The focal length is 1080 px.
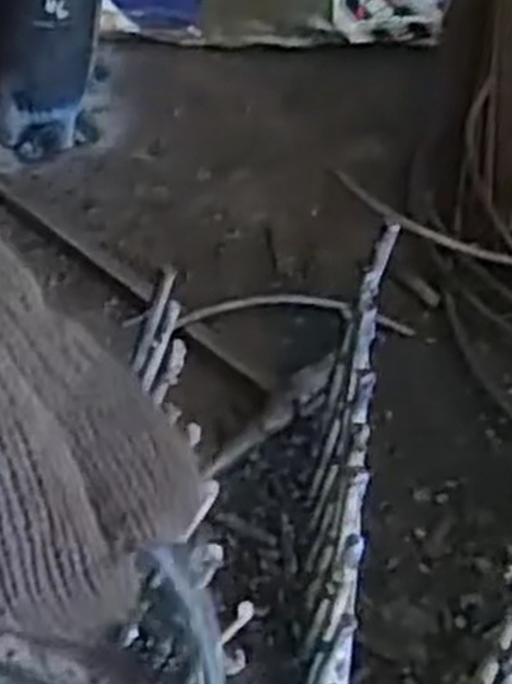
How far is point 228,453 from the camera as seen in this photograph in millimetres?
445

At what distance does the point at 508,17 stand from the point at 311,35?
123 mm

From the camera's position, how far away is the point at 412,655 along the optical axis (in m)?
0.418

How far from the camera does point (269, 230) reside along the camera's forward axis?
568mm

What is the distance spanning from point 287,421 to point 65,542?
0.315 meters

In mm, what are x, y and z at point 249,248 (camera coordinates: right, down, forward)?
(-4, -47, 559)

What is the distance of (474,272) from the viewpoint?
0.556 m

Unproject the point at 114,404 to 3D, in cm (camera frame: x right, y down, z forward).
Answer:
(-2.4, 1.1, 17.8)

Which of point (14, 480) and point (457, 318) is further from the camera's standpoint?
point (457, 318)

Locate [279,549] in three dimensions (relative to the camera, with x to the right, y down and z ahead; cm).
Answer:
(0.9, 8.4, 43.2)

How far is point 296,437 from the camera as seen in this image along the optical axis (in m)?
0.475

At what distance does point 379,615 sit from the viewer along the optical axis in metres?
0.430

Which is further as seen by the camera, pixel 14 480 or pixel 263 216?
pixel 263 216

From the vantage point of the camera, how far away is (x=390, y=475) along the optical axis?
0.473 metres

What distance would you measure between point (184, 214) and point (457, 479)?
0.196 m

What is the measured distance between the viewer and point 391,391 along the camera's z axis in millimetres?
511

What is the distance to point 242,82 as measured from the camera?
63.7cm

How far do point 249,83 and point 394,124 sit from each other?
0.284ft

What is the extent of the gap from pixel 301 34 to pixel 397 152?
0.100 meters

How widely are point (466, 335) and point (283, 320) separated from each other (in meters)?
0.093
